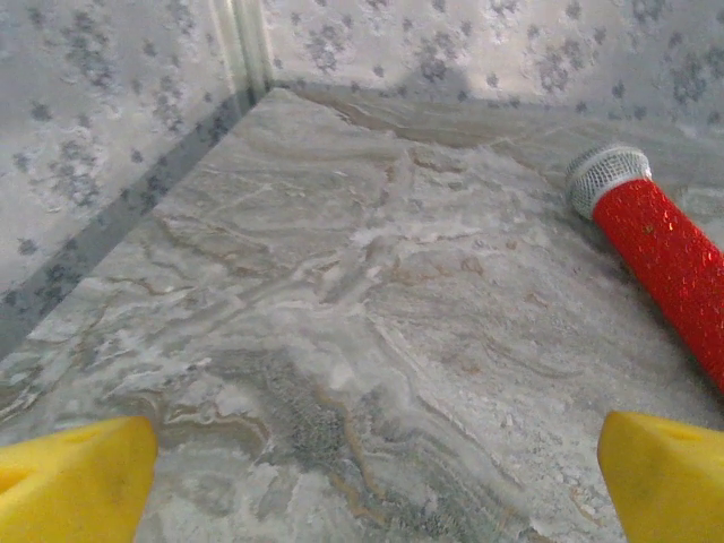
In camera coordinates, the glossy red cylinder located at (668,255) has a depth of 23.0 cm.
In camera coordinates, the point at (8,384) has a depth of 22.8 cm.
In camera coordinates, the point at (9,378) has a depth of 23.0 cm.
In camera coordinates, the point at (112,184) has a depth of 34.6 cm.
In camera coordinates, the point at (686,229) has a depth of 23.4 cm.
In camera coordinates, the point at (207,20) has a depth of 42.1 cm.
